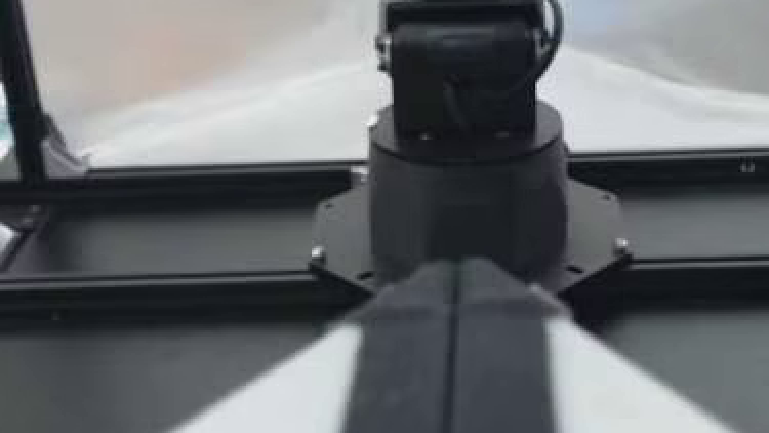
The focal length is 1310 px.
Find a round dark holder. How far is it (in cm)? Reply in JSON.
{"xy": [499, 200], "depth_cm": 75.7}
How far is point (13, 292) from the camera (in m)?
0.81
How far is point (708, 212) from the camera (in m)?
0.91
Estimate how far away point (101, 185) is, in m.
0.96
